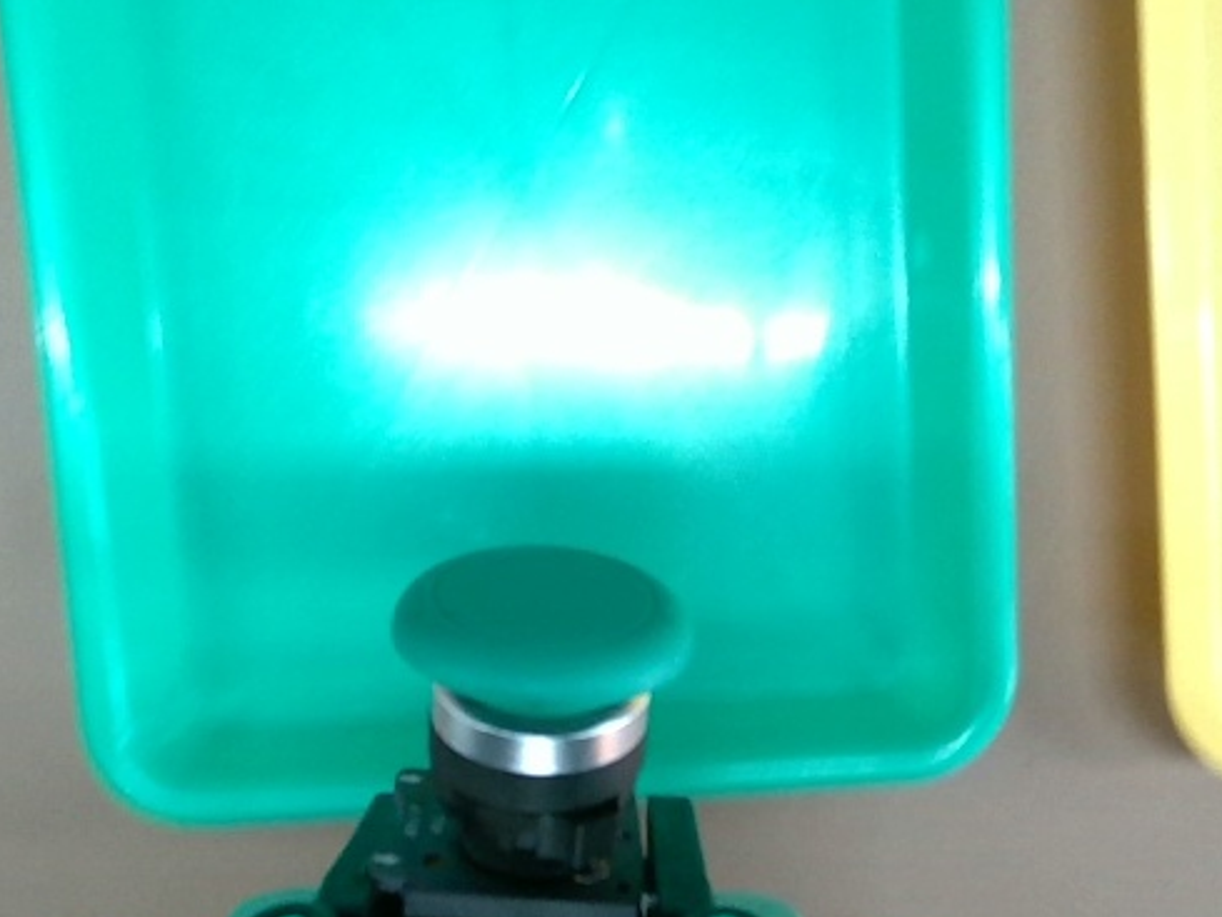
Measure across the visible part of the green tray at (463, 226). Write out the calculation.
Actual size ≈ 25.1 cm
Edges: (42, 362), (1009, 348)
Apparent size = √((1009 − 42)² + (362 − 348)²) = 967 px
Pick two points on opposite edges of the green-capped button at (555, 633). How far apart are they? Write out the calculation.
Actual size ≈ 4.0 cm
Edges: (393, 633), (688, 633)
Apparent size = 688 − 393 = 295 px
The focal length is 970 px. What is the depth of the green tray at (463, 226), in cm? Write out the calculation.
Distance from the camera = focal length × actual size ÷ apparent size = 970 × 25.1 ÷ 967 = 25.2 cm
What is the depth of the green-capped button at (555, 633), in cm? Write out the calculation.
Distance from the camera = focal length × actual size ÷ apparent size = 970 × 4.0 ÷ 295 = 13.2 cm
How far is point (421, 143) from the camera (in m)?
0.27
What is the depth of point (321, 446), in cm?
27.5
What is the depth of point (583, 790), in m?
0.12
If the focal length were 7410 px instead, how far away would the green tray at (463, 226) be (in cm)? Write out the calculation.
Distance from the camera = focal length × actual size ÷ apparent size = 7410 × 25.1 ÷ 967 = 192.3 cm
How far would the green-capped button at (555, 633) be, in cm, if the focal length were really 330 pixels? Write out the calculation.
Distance from the camera = focal length × actual size ÷ apparent size = 330 × 4.0 ÷ 295 = 4.5 cm
